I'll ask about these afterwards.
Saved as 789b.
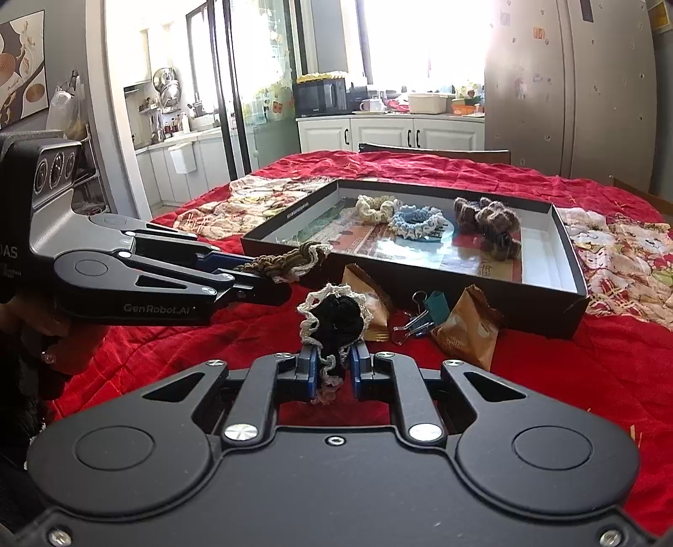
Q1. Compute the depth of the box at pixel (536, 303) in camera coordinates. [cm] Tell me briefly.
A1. 19.1 cm.

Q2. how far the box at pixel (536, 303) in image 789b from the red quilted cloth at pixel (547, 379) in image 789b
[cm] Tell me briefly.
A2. 5.6 cm or so.

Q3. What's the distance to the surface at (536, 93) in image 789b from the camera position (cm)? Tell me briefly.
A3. Its depth is about 102.2 cm.

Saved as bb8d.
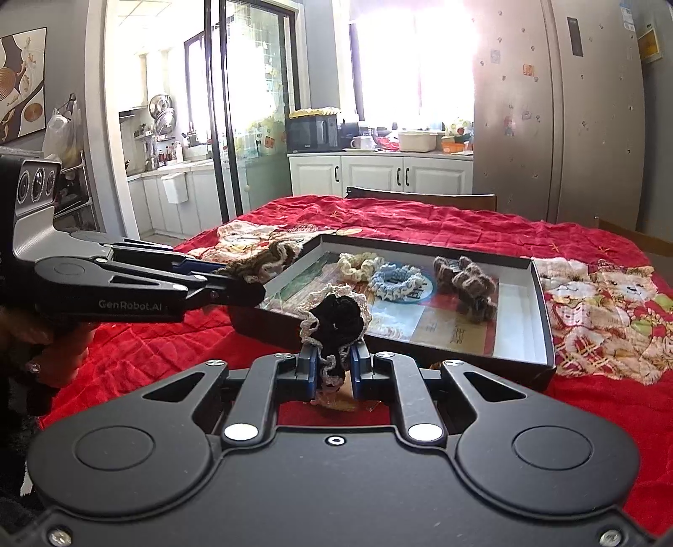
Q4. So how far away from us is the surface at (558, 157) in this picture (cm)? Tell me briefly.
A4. I'd estimate 109.2 cm.

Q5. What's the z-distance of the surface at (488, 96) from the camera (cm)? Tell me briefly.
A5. 115.5 cm or so.

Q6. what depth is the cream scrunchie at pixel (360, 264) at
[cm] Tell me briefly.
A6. Roughly 43.1 cm.

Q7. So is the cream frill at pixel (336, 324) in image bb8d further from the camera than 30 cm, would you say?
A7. No.

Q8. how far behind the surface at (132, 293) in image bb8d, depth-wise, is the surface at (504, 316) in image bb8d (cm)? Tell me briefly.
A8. The gap is 17.7 cm.

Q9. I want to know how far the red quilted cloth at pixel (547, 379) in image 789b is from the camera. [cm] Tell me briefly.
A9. The depth is 16.5 cm.

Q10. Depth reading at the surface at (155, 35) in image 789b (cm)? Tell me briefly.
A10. Roughly 268.0 cm from the viewpoint.

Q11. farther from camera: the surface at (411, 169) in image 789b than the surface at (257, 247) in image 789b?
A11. Yes.

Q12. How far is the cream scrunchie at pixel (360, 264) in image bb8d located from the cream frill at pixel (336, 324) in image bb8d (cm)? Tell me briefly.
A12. Close to 30.7 cm.

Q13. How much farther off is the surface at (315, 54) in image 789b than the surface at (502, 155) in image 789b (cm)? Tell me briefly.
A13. 146.1 cm farther.

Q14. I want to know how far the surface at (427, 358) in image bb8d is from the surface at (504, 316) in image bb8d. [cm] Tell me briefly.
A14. They're about 14.0 cm apart.

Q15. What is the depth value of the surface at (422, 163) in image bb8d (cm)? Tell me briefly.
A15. Looks like 179.8 cm.

